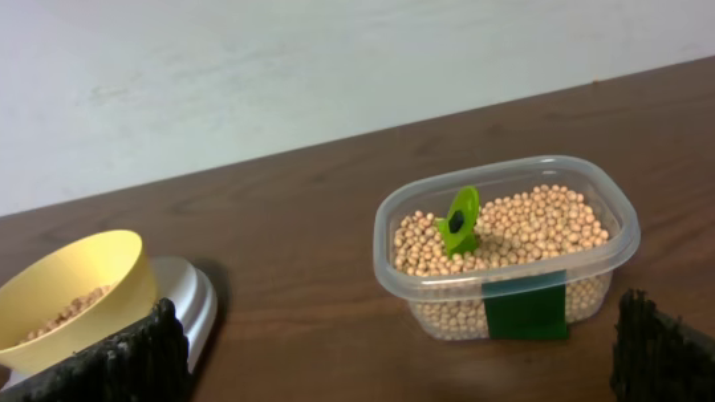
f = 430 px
<question>which closer to fingertip, the white scale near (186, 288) or the yellow bowl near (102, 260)</question>
<answer>the white scale</answer>
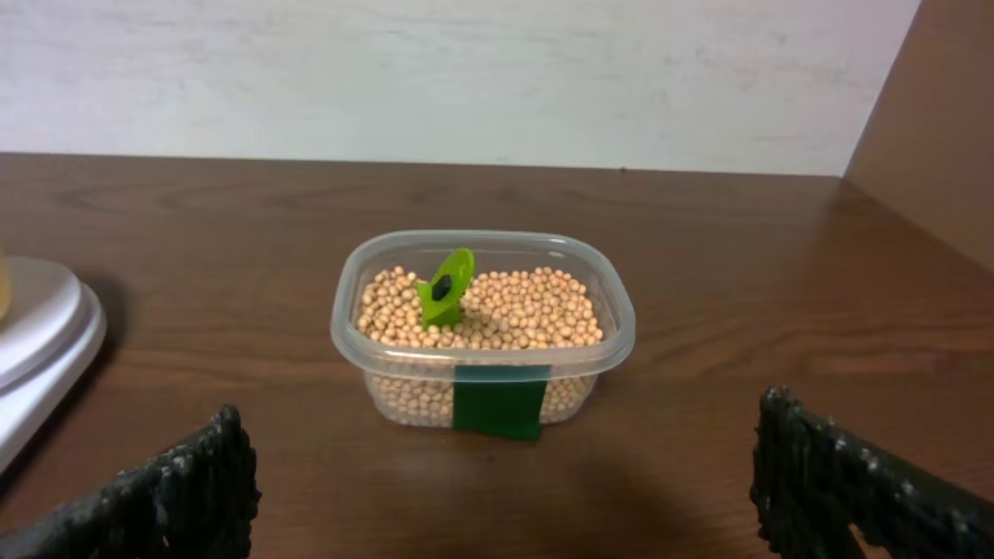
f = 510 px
<question>which closer to fingertip, the white scale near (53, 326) or the green spoon</question>
<answer>the green spoon</answer>
